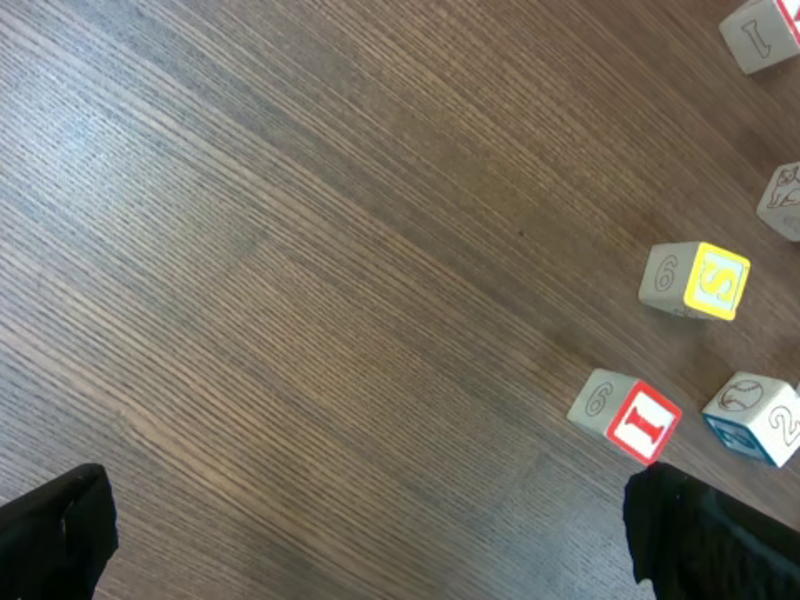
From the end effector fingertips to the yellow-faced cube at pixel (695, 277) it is 20.7 cm.
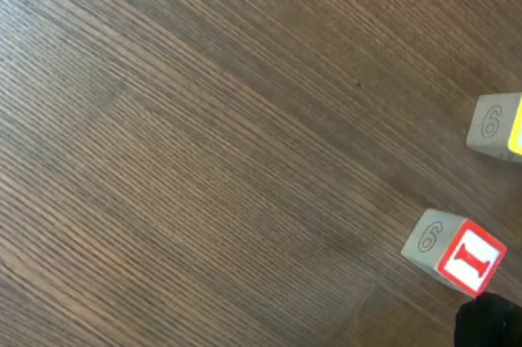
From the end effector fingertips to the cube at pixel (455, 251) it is 17.7 cm.
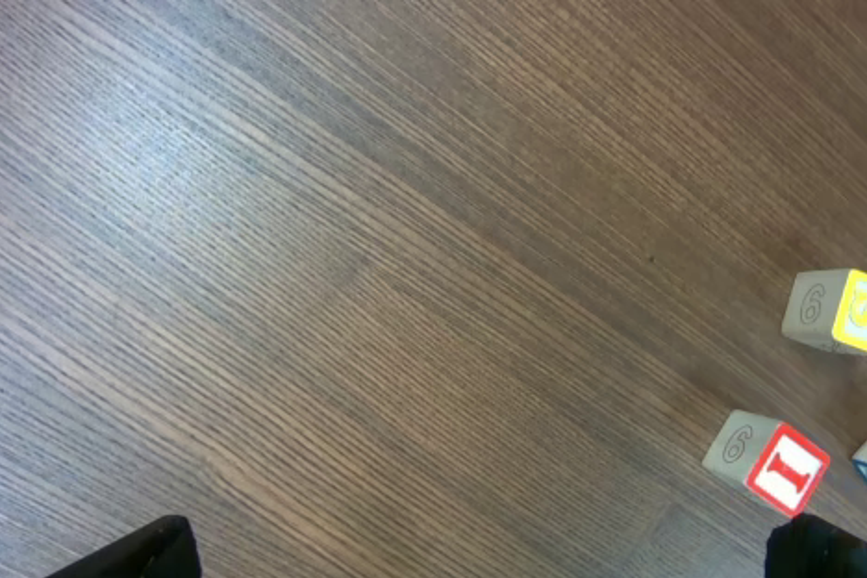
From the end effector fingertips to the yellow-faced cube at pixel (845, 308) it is 20.7 cm.
